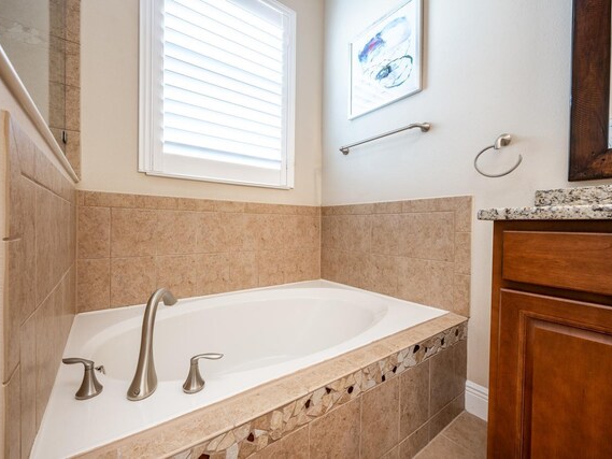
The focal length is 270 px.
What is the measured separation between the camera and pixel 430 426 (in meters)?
1.05

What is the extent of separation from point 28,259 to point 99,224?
3.07 feet

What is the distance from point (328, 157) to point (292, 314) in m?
1.14

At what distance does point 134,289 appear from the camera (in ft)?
4.47

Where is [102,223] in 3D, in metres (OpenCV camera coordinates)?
(-0.95, -0.03, 1.29)

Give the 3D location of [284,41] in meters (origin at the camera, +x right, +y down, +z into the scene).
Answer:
(-0.14, -1.26, 1.81)

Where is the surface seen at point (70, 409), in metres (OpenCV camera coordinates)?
(-0.50, 0.38, 0.58)

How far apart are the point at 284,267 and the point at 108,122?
1.23m

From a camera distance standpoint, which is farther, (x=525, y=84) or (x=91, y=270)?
(x=91, y=270)

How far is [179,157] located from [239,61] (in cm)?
70

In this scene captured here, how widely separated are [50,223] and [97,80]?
3.16 ft

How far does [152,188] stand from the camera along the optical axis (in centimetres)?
142

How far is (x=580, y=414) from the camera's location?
586 millimetres

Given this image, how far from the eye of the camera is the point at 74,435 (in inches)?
20.0

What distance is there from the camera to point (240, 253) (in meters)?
1.65

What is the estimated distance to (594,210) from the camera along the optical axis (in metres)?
0.56

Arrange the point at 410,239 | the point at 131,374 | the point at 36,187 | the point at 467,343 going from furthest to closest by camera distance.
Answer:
the point at 410,239
the point at 467,343
the point at 131,374
the point at 36,187

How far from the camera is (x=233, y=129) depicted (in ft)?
5.34

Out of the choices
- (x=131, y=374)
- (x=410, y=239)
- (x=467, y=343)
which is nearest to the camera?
(x=131, y=374)

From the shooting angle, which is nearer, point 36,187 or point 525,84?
point 36,187

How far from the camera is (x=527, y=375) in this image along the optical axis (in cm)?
67

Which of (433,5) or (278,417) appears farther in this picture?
(433,5)

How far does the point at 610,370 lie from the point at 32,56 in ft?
6.07
